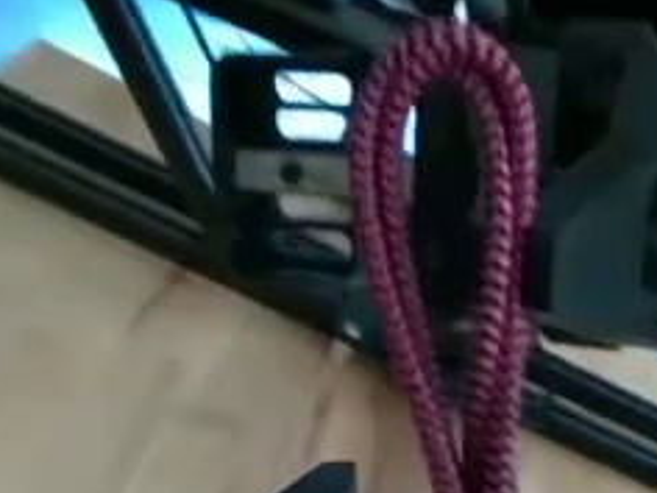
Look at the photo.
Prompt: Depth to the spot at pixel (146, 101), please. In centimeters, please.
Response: 56

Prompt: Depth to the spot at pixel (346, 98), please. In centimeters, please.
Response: 22

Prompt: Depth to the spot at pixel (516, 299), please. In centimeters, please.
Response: 12

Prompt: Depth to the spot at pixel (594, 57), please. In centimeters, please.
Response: 19

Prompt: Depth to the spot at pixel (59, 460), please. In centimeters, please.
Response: 46

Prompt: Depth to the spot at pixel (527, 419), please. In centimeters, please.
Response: 62

